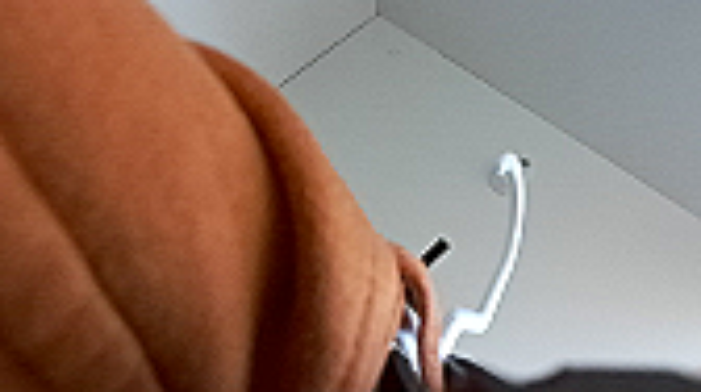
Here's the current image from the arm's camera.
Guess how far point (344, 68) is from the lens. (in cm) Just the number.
41.2
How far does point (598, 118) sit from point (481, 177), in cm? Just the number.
11.5
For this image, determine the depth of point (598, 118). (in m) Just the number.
0.334
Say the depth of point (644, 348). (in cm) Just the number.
27.4
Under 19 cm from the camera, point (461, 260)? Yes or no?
No
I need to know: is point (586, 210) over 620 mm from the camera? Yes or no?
No
